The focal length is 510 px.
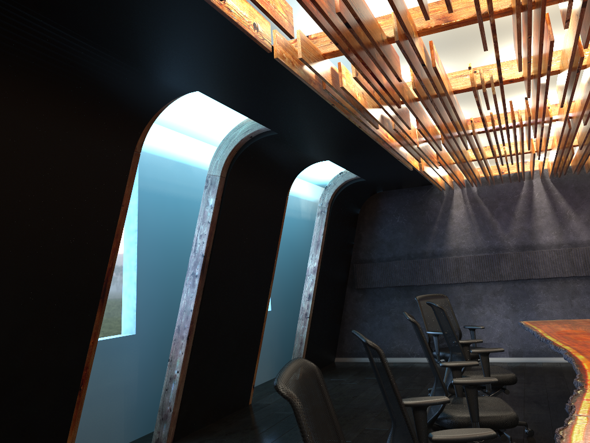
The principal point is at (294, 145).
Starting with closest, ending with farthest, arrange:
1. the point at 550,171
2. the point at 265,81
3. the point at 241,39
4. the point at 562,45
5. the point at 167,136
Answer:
the point at 241,39, the point at 265,81, the point at 562,45, the point at 167,136, the point at 550,171

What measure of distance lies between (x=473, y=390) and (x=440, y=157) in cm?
357

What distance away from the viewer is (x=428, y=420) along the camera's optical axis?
3691 millimetres

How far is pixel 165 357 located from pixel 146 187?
2001mm

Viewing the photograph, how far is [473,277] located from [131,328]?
584 cm

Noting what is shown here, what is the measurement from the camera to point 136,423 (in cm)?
536

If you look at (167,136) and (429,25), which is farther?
(167,136)

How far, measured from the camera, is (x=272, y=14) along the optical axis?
2778mm

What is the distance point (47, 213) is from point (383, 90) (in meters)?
2.70

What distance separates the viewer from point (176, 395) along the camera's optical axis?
16.8ft

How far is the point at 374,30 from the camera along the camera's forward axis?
10.4 ft

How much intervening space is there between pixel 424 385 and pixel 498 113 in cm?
423

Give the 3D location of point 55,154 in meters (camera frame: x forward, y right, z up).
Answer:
(3.54, -1.68, -0.06)

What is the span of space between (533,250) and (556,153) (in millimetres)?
2526

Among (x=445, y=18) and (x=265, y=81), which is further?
(x=265, y=81)

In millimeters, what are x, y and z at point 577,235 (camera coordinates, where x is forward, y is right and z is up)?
(8272, 4617, -1463)

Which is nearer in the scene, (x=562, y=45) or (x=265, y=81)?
(x=265, y=81)

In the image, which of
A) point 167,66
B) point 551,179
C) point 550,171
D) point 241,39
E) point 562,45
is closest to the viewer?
point 241,39

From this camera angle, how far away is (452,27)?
3.41 m

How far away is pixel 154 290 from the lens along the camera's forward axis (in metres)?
5.94

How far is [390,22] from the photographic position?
3517mm

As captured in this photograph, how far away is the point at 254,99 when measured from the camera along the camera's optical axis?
4.35 meters

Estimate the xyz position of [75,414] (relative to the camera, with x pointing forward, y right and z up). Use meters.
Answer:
(3.96, -1.72, -2.10)
